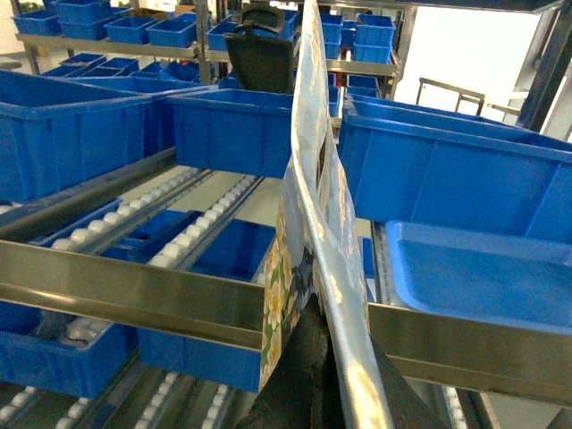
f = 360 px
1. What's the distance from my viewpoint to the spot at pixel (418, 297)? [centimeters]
About 44.5 cm.
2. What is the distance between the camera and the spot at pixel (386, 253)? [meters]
Close to 0.528 m.
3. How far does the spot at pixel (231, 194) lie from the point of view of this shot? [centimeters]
Estimated at 74.5 cm.
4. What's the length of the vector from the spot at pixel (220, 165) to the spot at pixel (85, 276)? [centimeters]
The distance is about 46.6 cm.
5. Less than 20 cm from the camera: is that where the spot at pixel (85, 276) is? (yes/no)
No.
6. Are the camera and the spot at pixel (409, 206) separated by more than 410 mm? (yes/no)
Yes.
